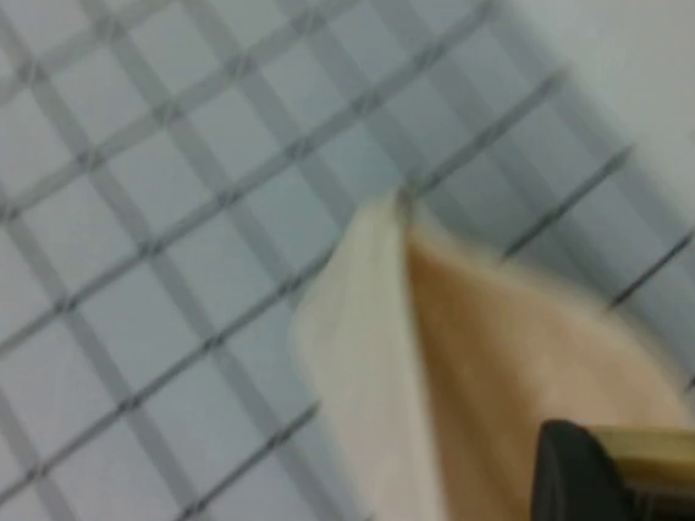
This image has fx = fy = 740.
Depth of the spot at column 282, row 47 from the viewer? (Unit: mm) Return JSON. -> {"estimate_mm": 385}
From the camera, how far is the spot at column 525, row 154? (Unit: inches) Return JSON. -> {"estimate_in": 14.5}
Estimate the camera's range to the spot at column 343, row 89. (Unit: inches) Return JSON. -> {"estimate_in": 15.0}
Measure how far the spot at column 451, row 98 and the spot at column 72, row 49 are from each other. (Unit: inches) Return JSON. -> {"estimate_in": 7.5}
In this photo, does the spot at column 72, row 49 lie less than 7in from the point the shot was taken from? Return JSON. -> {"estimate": false}
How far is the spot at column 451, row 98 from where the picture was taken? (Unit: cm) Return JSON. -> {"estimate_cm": 38.4}
